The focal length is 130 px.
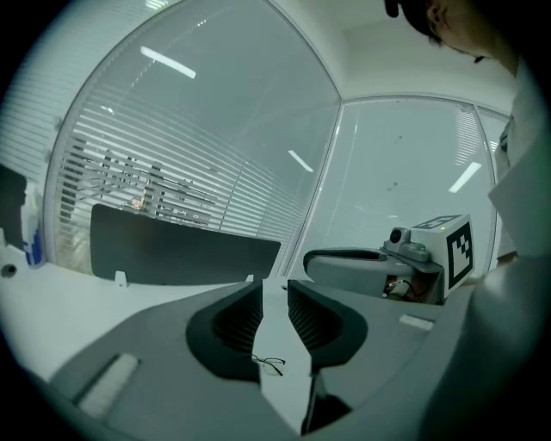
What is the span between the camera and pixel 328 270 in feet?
0.35

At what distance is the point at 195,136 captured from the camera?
1.183 ft

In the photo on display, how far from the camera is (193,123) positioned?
34.1cm

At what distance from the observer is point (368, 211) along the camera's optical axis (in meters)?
0.68

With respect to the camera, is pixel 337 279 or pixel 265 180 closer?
pixel 337 279

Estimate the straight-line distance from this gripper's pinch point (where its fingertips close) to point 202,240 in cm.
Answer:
41.5

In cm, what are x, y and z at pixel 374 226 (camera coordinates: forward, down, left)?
(64.1, 5.2, -58.2)

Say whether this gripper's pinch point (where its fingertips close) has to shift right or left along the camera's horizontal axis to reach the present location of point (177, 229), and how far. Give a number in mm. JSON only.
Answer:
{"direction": "left", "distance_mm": 320}

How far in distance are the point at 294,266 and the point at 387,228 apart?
647mm

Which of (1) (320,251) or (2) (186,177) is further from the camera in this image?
(2) (186,177)

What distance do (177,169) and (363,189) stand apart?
0.96m

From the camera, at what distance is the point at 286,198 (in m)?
0.74

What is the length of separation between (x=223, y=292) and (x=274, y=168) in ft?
2.06

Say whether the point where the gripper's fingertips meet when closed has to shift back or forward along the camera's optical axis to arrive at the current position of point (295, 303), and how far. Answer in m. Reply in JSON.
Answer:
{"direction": "back", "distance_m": 0.025}

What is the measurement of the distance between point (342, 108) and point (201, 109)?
3.957ft

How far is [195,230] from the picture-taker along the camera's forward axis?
40.3cm

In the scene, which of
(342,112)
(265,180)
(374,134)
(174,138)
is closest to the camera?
(174,138)

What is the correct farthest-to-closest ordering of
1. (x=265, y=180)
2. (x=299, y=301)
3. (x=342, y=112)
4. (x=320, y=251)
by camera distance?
1. (x=342, y=112)
2. (x=265, y=180)
3. (x=320, y=251)
4. (x=299, y=301)

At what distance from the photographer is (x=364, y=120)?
76.6cm

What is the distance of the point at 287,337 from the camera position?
1.191 ft

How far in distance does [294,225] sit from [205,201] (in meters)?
0.58

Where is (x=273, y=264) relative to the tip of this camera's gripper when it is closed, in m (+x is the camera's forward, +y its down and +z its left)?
(0.628, 0.228, 0.012)

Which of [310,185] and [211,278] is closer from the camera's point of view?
[211,278]

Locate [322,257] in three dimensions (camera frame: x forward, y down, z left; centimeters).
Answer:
(11.4, 3.8, -4.5)

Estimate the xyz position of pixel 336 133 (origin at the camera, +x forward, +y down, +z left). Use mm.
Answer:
(909, -690, -514)

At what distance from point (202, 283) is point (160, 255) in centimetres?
20.9

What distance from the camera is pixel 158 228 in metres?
0.32
